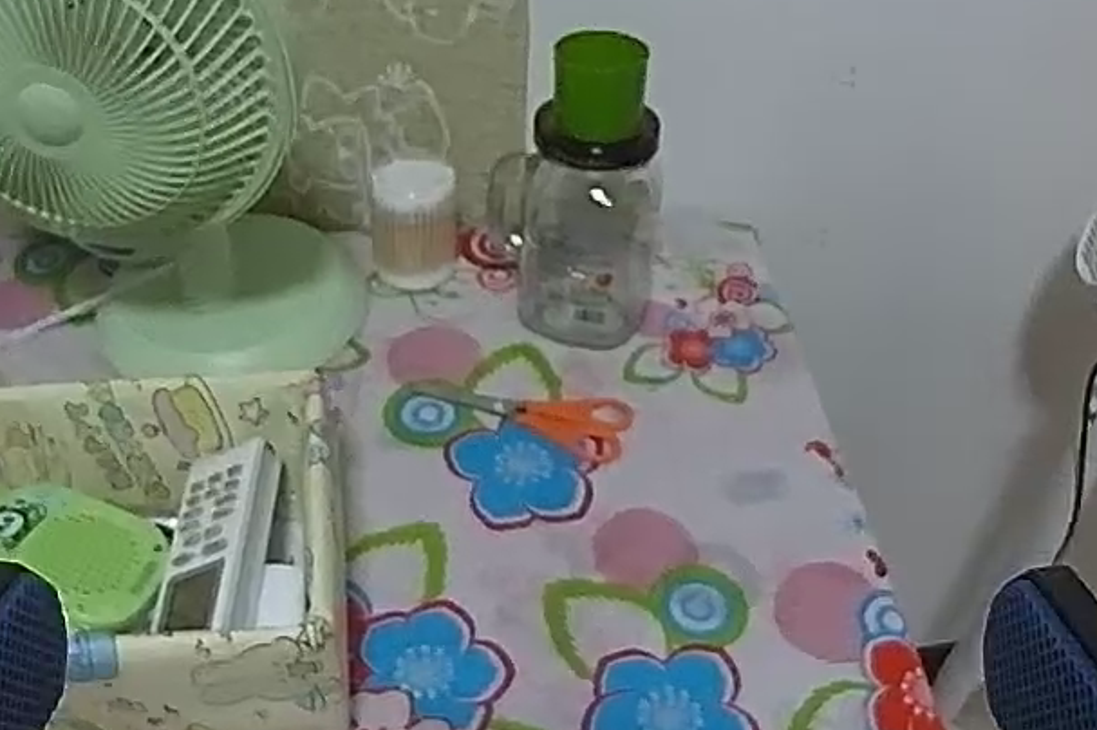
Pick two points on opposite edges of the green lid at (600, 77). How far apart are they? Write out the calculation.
Physical size ≈ 6.4 cm
Opposite edges: (596, 143), (603, 29)
Size in pixels = √((603 - 596)² + (143 - 29)²) = 114 px
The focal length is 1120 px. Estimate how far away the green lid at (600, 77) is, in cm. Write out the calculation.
Distance from the camera = focal length × physical size / size in pixels = 1120 × 6.4 / 114 = 62.9 cm
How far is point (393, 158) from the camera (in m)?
0.779
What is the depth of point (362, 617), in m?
0.521
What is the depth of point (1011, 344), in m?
0.937
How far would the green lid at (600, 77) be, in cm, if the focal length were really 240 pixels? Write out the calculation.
Distance from the camera = focal length × physical size / size in pixels = 240 × 6.4 / 114 = 13.5 cm
